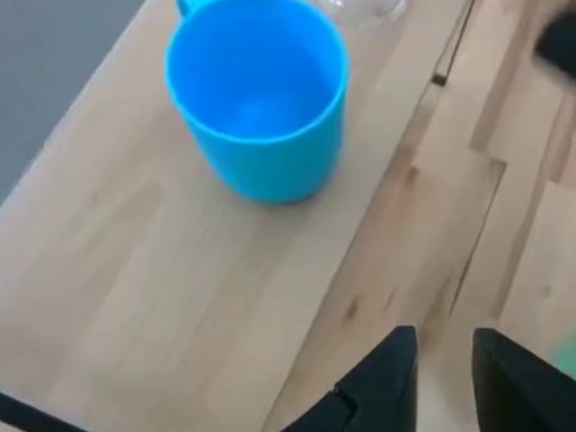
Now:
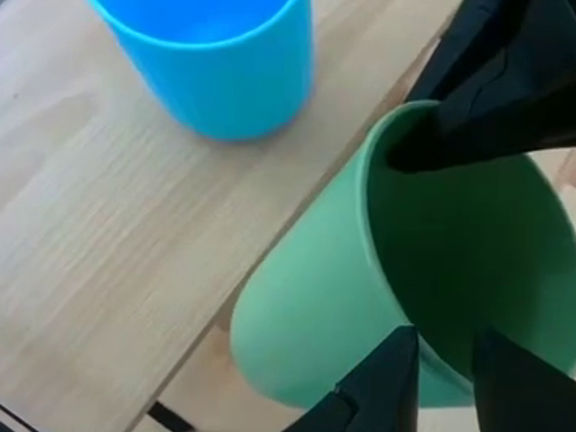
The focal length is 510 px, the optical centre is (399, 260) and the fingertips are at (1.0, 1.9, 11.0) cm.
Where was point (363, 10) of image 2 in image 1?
[369, 65]
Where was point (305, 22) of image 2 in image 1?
[341, 111]
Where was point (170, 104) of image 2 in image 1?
[230, 181]
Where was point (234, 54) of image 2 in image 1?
[290, 146]
